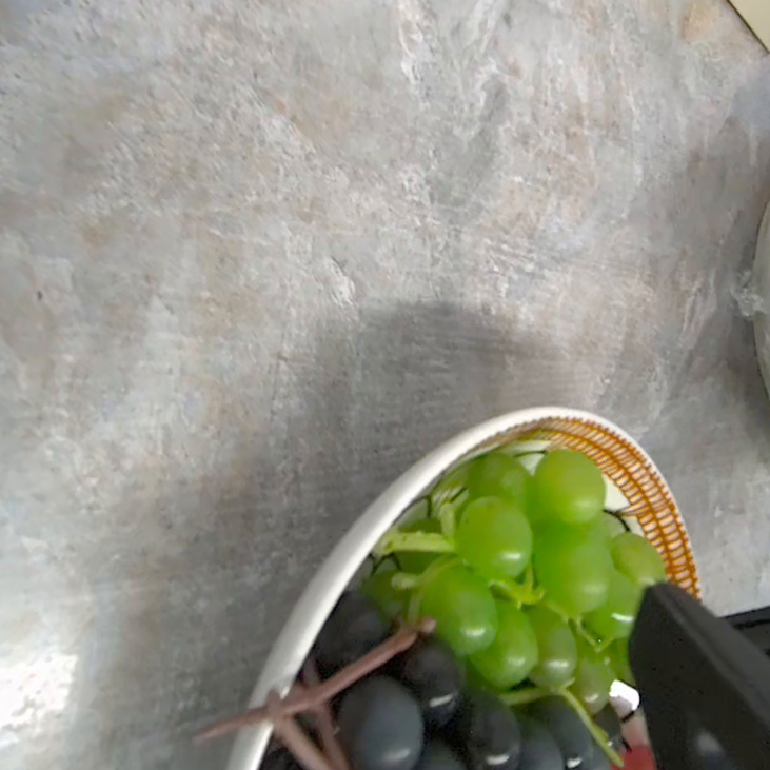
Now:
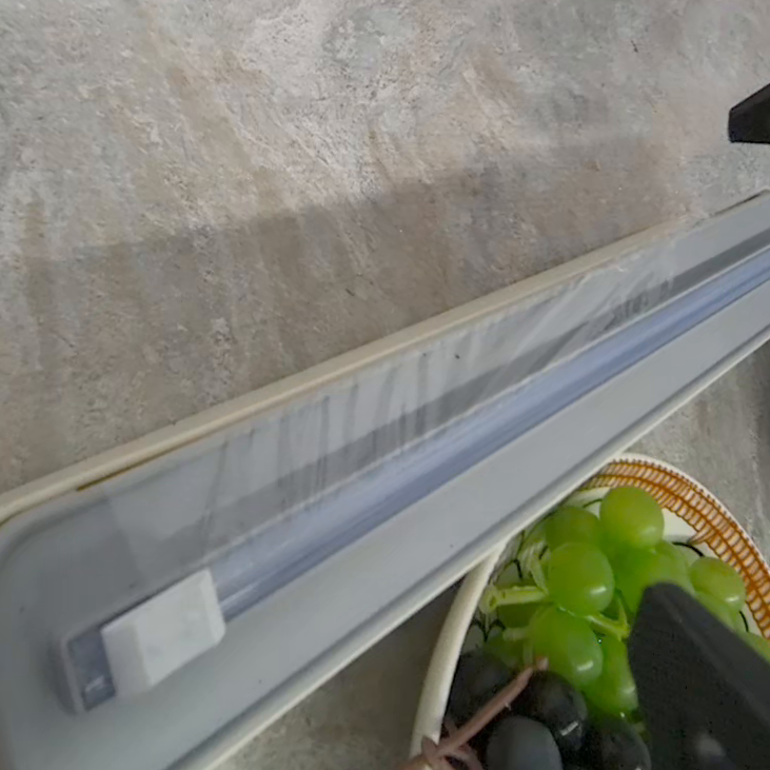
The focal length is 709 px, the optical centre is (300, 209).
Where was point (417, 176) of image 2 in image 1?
out of view
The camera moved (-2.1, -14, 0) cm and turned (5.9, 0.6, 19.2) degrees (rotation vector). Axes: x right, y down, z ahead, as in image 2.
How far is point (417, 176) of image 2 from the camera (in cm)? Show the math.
Match in image 1: out of view, so can't triangulate
Depth by eye ≈ 27.6 cm
